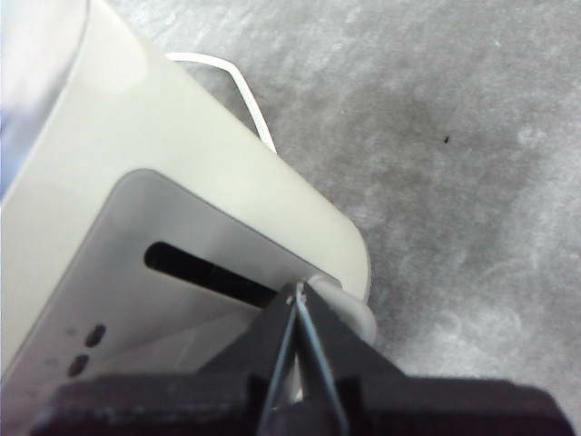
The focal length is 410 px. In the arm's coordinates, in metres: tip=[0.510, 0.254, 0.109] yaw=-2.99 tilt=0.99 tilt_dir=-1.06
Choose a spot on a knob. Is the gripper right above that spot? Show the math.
Knob: pixel (352, 313)
Spot straight below the gripper: (383, 363)
Offset right in the picture ≈ 0.006 m, ignoring height (the point only appears left of the landing spot because of the viewpoint)
Offset up in the picture ≈ 0.008 m
Picture right, in the arm's axes = (cos(yaw), sin(yaw)) = (cos(-2.99), sin(-2.99)) = (-0.989, -0.151)
Picture up, in the arm's axes = (-sin(yaw), cos(yaw)) = (0.151, -0.989)
Move = offset right * picture right + offset up * picture up = 0.006 * (-0.989, -0.151) + 0.008 * (0.151, -0.989) = (-0.005, -0.009) m
Goal = tip + move = (0.510, 0.254) + (-0.005, -0.009) = (0.505, 0.245) m
Length of the move = sqrt((-0.005)^2 + (-0.009)^2) = 0.010 m
Lined up (within 0.02 m)? 0.010 < 0.02, so yes
